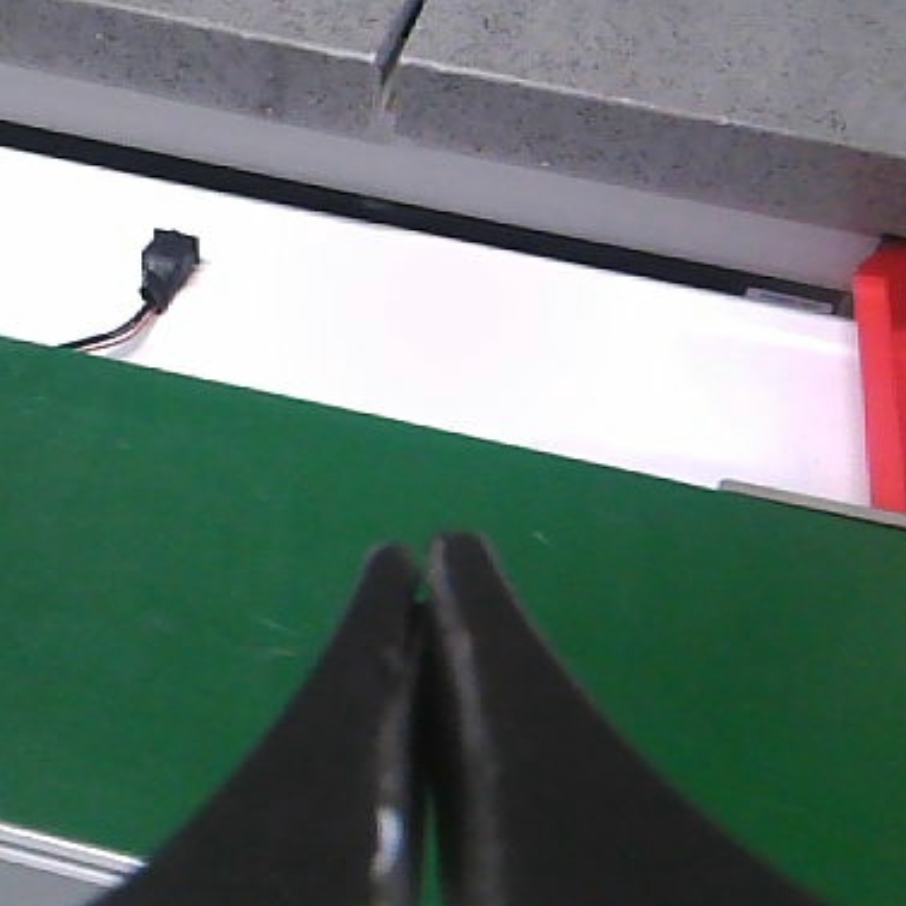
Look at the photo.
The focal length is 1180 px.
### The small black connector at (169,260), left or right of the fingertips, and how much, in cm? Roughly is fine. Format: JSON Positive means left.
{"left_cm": 11}

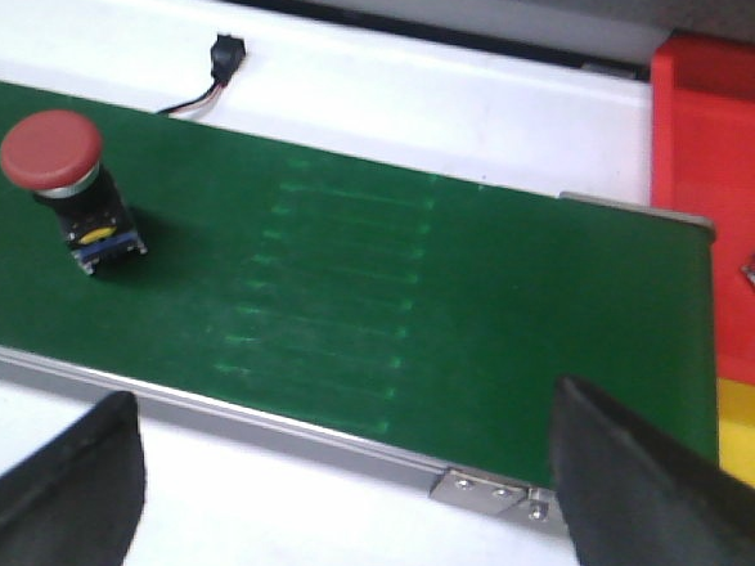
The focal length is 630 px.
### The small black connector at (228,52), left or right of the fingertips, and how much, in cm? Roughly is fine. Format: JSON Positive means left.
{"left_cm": 9}

